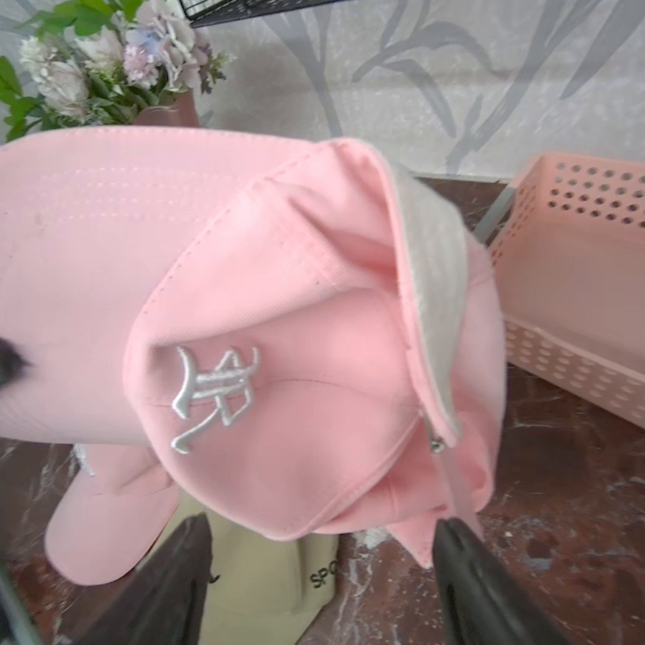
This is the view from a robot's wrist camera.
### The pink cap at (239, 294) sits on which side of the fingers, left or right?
left

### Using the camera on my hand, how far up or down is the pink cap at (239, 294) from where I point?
up by 40 mm

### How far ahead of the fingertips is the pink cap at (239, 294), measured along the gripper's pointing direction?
approximately 55 mm

